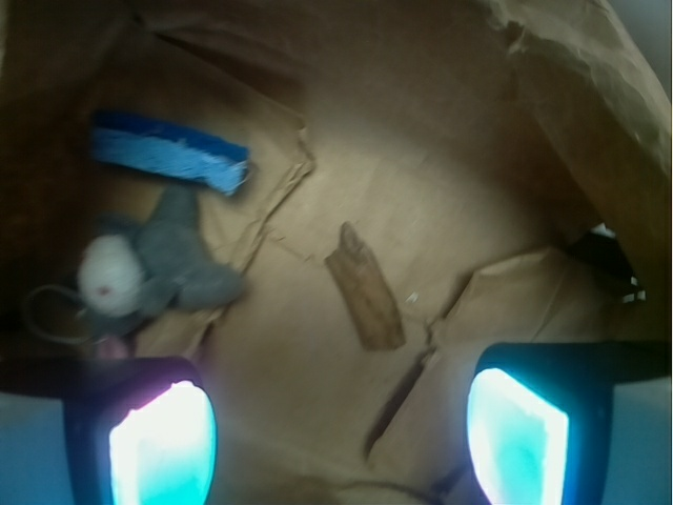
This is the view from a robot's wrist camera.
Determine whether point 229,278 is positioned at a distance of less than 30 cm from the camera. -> Yep
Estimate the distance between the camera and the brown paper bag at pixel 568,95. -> 9.2 cm
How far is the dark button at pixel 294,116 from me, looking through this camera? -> This image doesn't seem to have a dark button in it.
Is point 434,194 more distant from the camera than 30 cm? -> Nope
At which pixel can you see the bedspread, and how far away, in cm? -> I can't spot any bedspread.
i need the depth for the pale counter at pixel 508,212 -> This image doesn't seem to have a pale counter in it.
